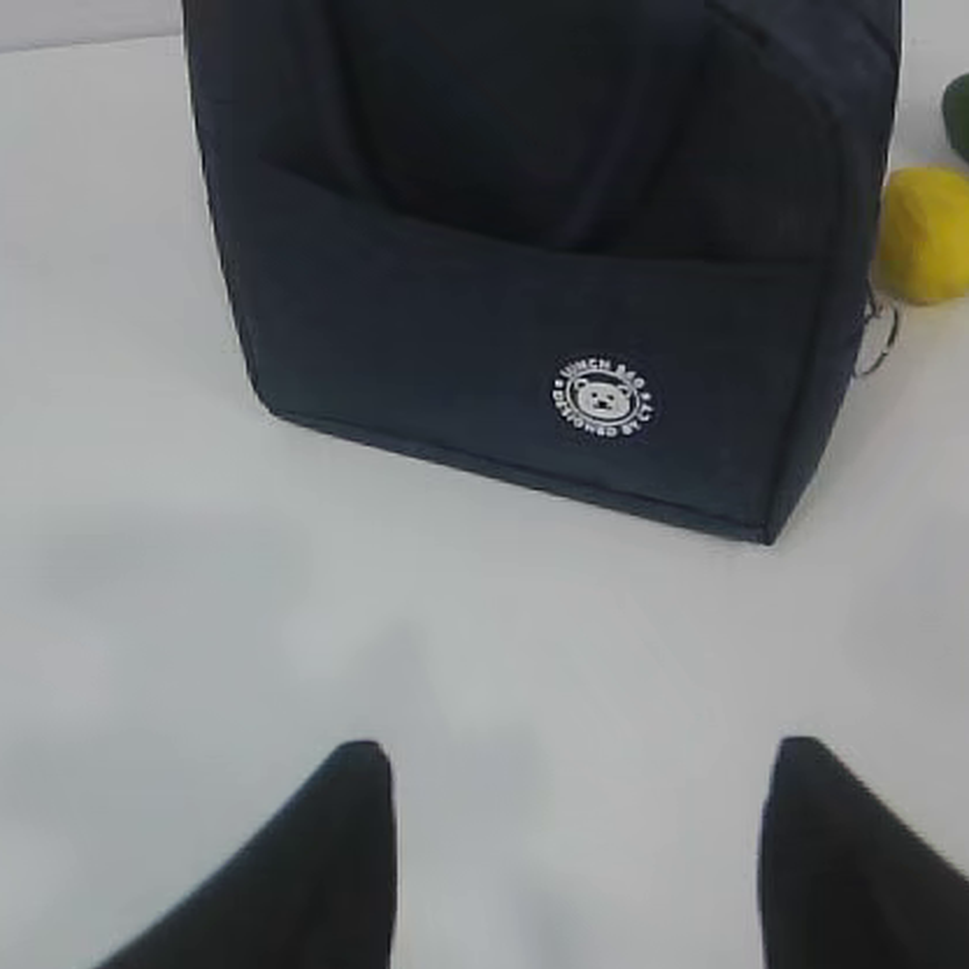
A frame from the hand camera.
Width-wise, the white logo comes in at 35 millimetres.
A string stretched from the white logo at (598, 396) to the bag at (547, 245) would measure 59 millimetres.
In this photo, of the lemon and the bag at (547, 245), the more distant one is the lemon.
